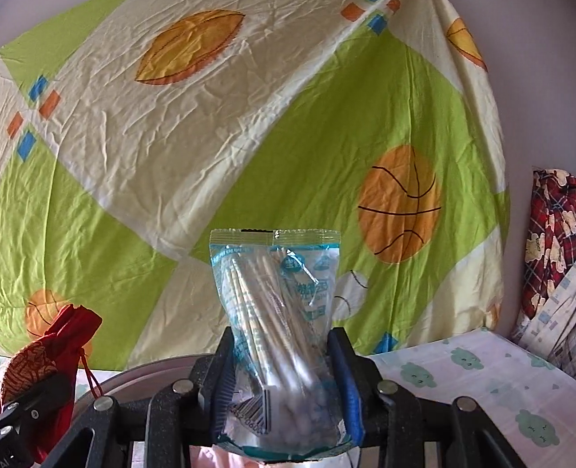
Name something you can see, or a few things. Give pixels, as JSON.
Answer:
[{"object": "cloud-print sheet", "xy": [502, 394]}]

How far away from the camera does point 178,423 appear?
0.056 metres

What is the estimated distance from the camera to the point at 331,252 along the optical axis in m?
0.145

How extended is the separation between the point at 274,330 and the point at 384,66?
0.406 m

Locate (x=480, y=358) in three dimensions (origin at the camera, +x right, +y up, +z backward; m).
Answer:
(0.292, -0.176, -0.303)

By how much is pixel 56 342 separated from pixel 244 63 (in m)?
0.355

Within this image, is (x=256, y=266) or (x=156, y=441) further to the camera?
(x=256, y=266)

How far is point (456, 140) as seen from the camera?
348mm

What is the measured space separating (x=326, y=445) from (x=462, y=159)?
0.423 m

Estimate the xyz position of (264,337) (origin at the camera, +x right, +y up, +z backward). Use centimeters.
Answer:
(-0.9, -3.9, -9.8)

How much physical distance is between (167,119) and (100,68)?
15.8 cm

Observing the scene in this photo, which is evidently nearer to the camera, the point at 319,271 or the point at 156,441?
the point at 156,441

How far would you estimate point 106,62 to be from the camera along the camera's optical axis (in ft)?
0.886

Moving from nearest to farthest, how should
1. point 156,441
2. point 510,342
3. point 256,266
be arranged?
1. point 156,441
2. point 256,266
3. point 510,342

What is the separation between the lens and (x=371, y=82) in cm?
33.8

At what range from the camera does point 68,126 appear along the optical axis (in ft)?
0.887

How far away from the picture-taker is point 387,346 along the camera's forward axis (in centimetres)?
38.3

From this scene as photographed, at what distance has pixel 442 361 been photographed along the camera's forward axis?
1.060 ft
